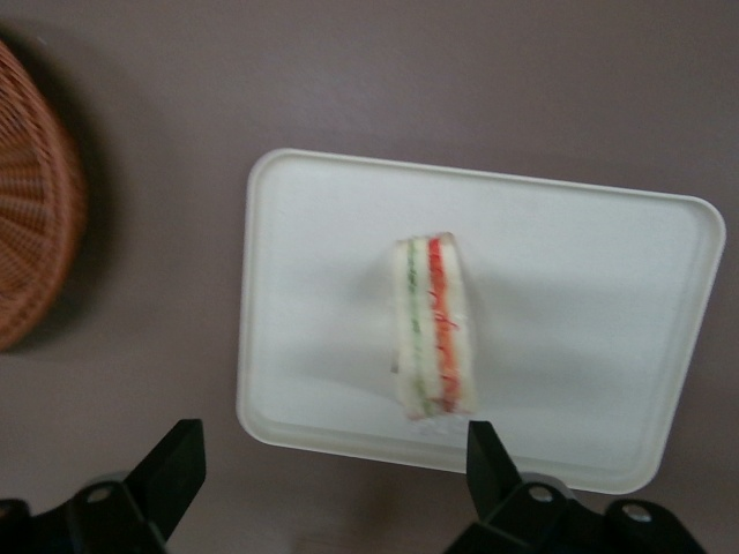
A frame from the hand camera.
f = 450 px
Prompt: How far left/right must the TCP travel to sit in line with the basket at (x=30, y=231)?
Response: Laterally, the basket lies away from the gripper tips by 28.0 centimeters to the left.

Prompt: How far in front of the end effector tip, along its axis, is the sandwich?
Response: Along the gripper's pointing direction, the sandwich lies ahead of the fingertips by 17.9 centimeters.

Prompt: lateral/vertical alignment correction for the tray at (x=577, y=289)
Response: Depth aside, aligning with the tray needs a move of 18.3 centimeters to the right and 1.3 centimeters up.

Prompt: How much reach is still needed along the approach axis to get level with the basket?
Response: Measured along the approach axis, the fingertips are short of the basket by 23.3 centimeters.

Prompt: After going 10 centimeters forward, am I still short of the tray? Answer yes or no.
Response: yes

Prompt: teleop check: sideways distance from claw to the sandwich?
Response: Taken left-right from the claw, the sandwich is located 5.9 centimeters to the right.

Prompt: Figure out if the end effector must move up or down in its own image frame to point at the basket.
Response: In the camera picture, the jaws need to travel toward the basket by going up.

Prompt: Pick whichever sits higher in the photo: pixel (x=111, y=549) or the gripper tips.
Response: In the photo, the gripper tips appear higher than pixel (x=111, y=549).

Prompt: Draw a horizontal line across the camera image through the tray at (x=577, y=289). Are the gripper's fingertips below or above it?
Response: The gripper's fingertips appear below the tray at (x=577, y=289) in the camera image.

